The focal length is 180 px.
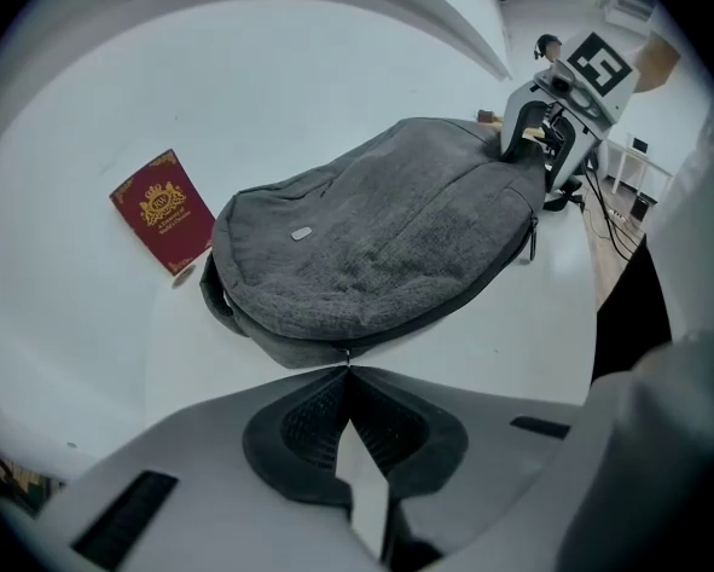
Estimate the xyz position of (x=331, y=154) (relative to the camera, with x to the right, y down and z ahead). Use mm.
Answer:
(-76, -413, 490)

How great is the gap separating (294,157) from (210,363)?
0.51 m

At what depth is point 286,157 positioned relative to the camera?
0.41 metres

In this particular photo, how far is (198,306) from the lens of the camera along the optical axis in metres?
0.21

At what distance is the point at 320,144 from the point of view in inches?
17.69

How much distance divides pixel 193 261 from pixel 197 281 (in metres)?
0.11

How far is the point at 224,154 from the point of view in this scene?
29.9cm

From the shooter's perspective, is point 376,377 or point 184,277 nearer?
point 376,377

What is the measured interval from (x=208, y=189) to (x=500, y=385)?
553mm

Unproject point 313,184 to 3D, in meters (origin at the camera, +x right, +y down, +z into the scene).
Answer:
(-0.071, -0.168, 0.272)

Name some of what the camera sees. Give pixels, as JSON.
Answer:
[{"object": "red passport-like booklet", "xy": [162, 211]}]

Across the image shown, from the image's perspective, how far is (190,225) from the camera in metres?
0.29

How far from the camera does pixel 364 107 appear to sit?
46.9 cm

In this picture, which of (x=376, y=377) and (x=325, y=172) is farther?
(x=325, y=172)

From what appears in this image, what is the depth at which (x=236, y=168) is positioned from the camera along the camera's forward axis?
1.098 feet

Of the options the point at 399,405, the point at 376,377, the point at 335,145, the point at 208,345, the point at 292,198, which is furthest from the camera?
the point at 335,145

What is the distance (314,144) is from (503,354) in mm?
606

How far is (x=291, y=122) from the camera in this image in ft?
1.19
